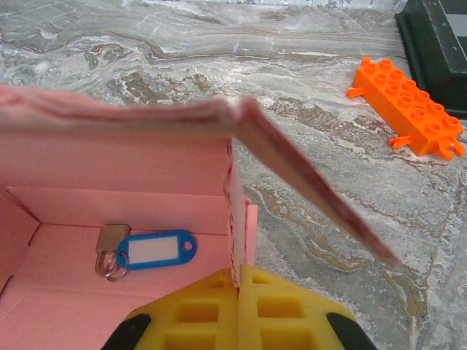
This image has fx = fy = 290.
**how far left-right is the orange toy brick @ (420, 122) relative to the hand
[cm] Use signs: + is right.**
14.2

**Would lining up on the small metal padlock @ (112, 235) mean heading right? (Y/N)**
N

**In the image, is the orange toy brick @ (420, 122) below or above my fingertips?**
above

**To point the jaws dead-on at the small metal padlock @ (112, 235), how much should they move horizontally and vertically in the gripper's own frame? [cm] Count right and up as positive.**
-7.4, -3.3

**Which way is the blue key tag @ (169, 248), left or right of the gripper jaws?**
left

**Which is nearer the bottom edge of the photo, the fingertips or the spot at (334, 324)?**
the spot at (334, 324)

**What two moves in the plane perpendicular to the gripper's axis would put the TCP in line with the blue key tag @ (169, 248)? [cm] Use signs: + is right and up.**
-3.8, -3.6

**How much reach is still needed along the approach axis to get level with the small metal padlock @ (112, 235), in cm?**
6.9

